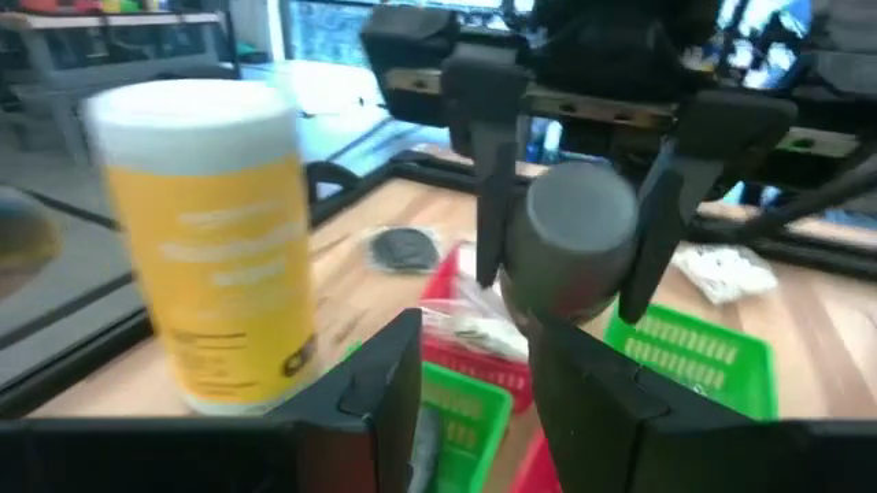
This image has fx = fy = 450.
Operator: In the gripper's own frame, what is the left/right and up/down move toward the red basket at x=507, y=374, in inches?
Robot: right: 1.4, then down: 5.1
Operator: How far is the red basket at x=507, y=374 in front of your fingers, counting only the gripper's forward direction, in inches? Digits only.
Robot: 6.4
